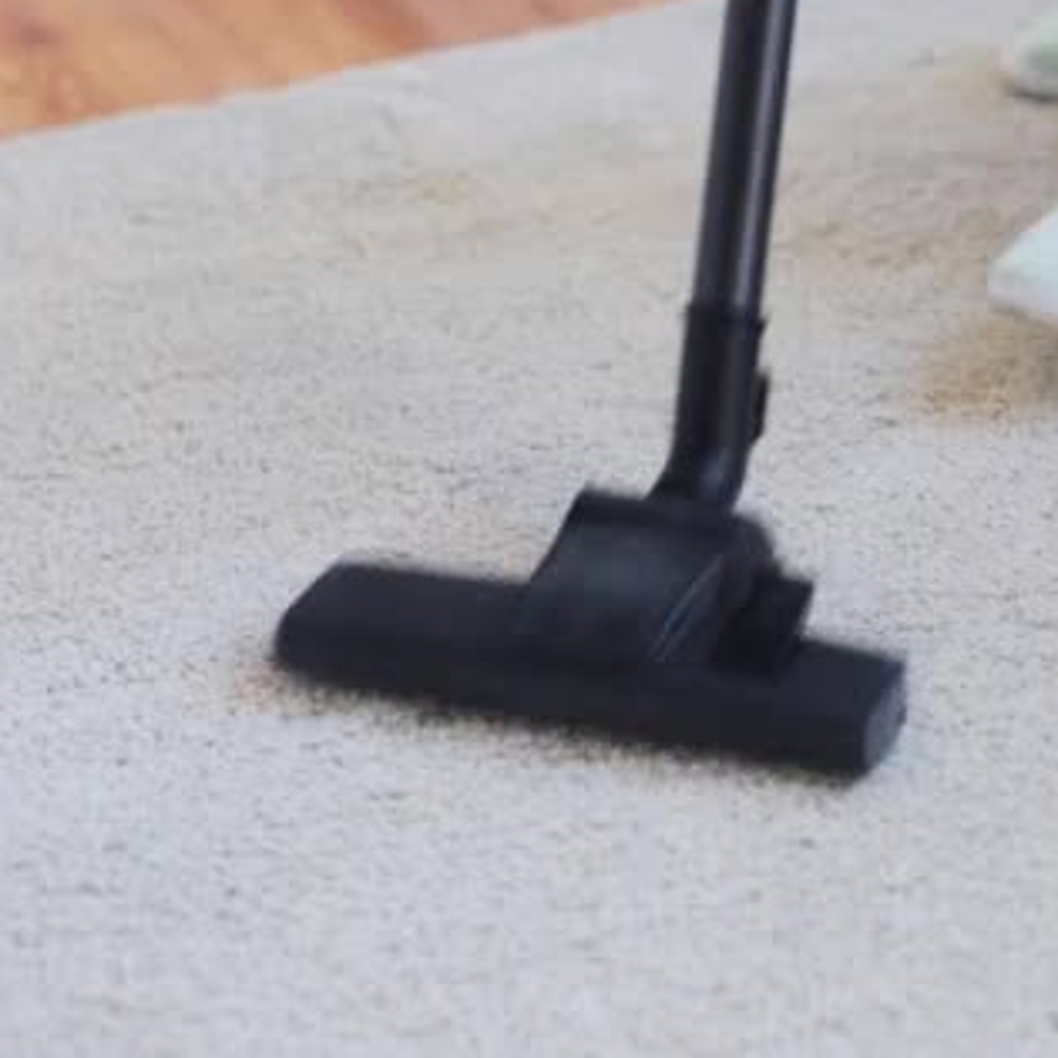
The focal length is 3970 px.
**Tell me the actual length of the black vacuum nozzle at (x=612, y=643). Give it in feet. Leave out the unit.**
0.9

**depth of the black vacuum nozzle at (x=612, y=643)
Give it in feet. Leave out the unit.**
5.8

